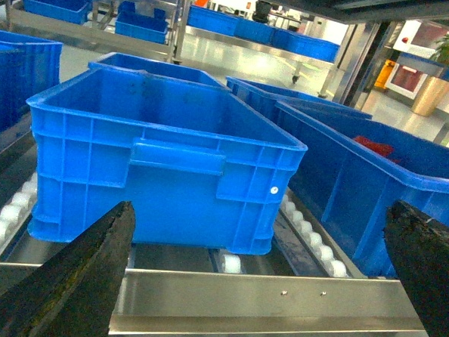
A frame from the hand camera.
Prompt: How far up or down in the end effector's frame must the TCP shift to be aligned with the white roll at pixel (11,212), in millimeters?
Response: Down: 189 millimeters

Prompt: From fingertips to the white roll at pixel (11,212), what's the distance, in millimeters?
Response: Roughly 410 millimeters

